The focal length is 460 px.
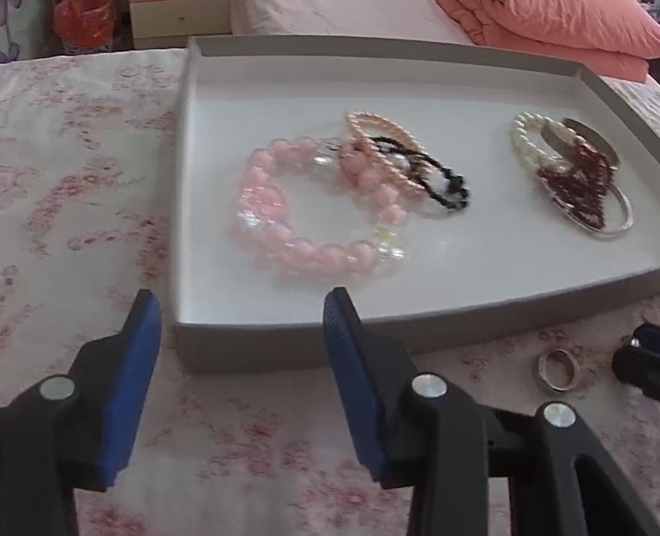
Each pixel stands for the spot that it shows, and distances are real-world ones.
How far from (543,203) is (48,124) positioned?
30.2cm

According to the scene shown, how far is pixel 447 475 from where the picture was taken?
65mm

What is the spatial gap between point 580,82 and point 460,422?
0.363m

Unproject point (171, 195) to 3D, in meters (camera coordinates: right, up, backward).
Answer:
(-0.076, 0.035, -0.208)

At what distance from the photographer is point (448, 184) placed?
0.757ft

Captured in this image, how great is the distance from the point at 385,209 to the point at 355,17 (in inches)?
43.19

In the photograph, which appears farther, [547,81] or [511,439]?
[547,81]

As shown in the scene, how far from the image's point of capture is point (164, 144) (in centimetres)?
23.2

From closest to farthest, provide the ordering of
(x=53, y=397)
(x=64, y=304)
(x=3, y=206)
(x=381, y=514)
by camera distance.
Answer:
(x=53, y=397) < (x=381, y=514) < (x=64, y=304) < (x=3, y=206)

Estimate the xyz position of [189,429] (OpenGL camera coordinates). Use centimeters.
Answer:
(-4.5, -5.7, -14.4)

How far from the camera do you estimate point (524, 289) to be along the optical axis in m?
0.202

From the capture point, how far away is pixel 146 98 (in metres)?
0.258

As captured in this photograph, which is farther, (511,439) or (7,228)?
(7,228)

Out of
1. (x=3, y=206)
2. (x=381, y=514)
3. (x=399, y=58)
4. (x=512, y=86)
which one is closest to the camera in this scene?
(x=381, y=514)

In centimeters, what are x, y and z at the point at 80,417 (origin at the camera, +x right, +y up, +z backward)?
(-4.3, -2.9, -7.0)

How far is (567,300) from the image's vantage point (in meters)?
0.168

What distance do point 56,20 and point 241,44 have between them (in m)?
1.679

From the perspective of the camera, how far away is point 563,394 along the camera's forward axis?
17.1 centimetres

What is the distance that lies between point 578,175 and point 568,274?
0.071m

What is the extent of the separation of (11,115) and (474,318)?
29.1 centimetres

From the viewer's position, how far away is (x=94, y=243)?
0.183 metres

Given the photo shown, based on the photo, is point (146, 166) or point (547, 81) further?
point (547, 81)

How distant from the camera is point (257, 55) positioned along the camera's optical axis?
0.265m
